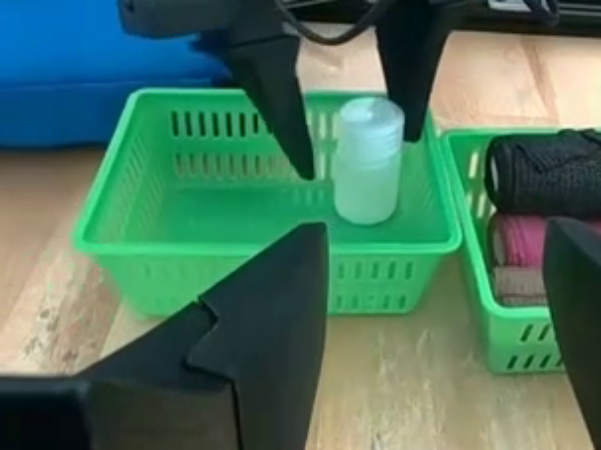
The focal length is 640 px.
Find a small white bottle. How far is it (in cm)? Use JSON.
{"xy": [371, 115], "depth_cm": 30.5}
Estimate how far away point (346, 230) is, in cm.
32.8
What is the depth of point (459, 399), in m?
0.261
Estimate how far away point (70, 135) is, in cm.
34.8
